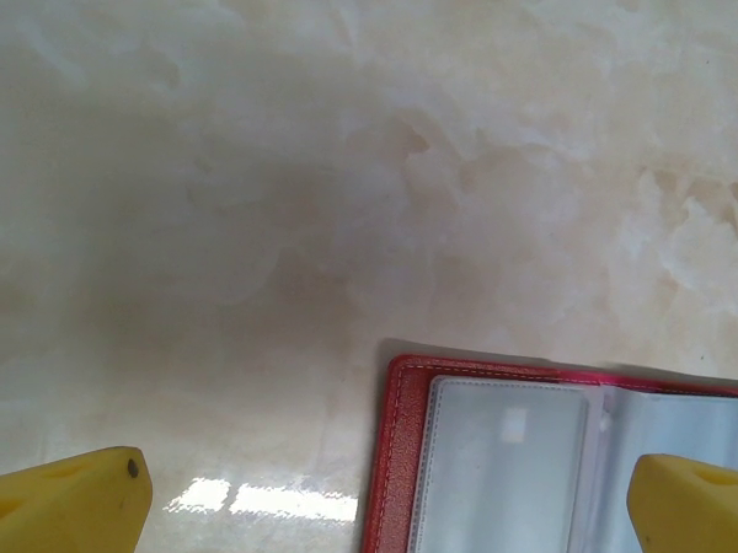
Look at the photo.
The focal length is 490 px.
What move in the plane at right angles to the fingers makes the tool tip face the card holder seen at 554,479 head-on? Right by 5.6 cm, then down by 5.6 cm
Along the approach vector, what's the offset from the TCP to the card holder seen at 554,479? Approx. 5.2 cm
